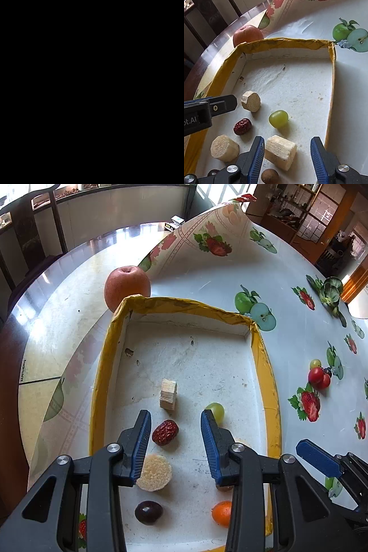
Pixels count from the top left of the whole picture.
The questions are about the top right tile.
<question>Give the depth of the grape at x=279, y=118 relative to the camera.</question>
<answer>197 millimeters</answer>
<question>Let's figure out how wide the grape at x=279, y=118 is.</question>
<answer>27 millimeters</answer>
